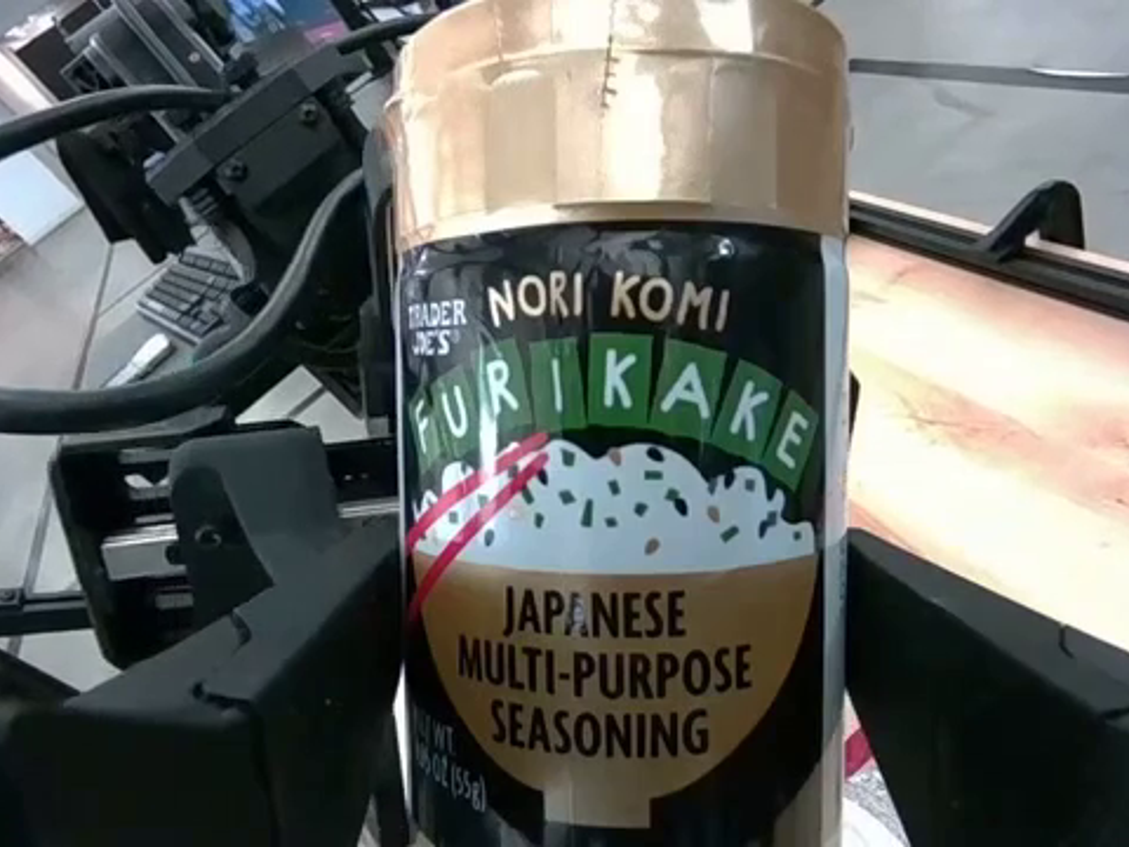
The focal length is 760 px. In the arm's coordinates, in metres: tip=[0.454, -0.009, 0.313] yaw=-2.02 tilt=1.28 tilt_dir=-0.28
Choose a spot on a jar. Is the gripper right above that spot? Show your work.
Jar: pixel (610, 448)
Spot straight below the gripper: (625, 557)
Error right in the image ≈ 0.012 m
Error up in the image ≈ -0.014 m, after correcting for the viewing angle (in raw pixels, the point is above the landing spot)
Image right, in the arm's axes = (cos(yaw), sin(yaw)) = (cos(-2.02), sin(-2.02)) = (-0.434, -0.901)
Image up, in the arm's axes = (-sin(yaw), cos(yaw)) = (0.901, -0.434)
Move = error right × image right + error up × image up = 0.012 × (-0.434, -0.901) + (-0.014) × (0.901, -0.434) = (-0.018, -0.005) m
New position = tip + move = (0.454, -0.009) + (-0.018, -0.005) = (0.436, -0.014) m
Length of the move = √((-0.018)² + (-0.005)²) = 0.019 m
Lined up (within 0.02 m)? 0.019 < 0.02, so yes
